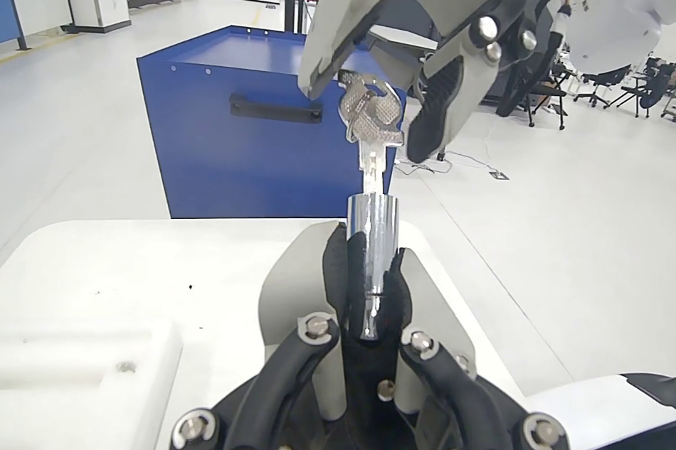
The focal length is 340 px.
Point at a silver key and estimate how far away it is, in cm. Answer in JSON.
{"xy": [372, 115], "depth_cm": 12.5}
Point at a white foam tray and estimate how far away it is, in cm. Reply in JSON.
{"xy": [50, 417], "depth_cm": 25.1}
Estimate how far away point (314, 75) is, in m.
0.117
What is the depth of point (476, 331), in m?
0.439
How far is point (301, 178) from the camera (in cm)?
59.7
